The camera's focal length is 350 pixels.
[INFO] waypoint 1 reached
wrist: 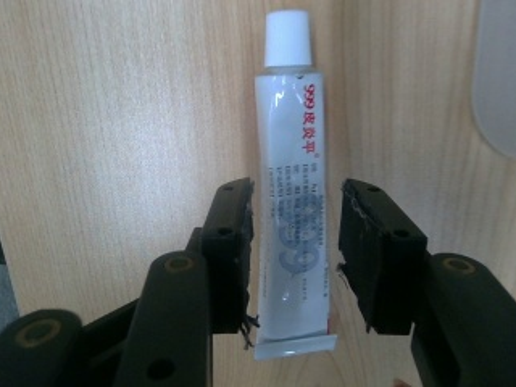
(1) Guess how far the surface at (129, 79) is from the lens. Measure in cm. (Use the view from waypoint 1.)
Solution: 12.5
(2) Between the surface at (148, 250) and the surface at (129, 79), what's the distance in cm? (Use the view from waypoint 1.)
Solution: 6.6
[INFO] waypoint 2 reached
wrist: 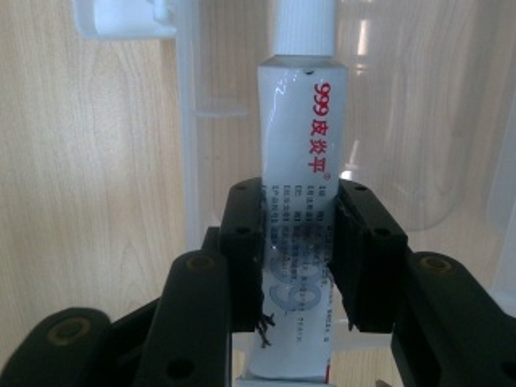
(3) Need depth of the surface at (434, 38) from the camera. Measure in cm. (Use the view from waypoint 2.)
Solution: 21.3
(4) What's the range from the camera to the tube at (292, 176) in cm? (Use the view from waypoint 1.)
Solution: 11.7
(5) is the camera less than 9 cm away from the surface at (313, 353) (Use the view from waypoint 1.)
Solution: nope
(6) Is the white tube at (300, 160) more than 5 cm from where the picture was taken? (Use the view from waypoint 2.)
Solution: yep
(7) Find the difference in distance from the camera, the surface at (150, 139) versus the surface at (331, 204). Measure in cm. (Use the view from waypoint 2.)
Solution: 12.3
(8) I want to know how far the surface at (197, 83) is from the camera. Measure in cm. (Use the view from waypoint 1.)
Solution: 12.5
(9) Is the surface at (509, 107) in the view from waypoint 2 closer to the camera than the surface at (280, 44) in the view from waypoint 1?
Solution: nope
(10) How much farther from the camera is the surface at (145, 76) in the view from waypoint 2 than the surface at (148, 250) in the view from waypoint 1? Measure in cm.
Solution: 6.3
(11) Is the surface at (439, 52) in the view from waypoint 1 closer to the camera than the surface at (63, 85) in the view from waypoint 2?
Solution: yep
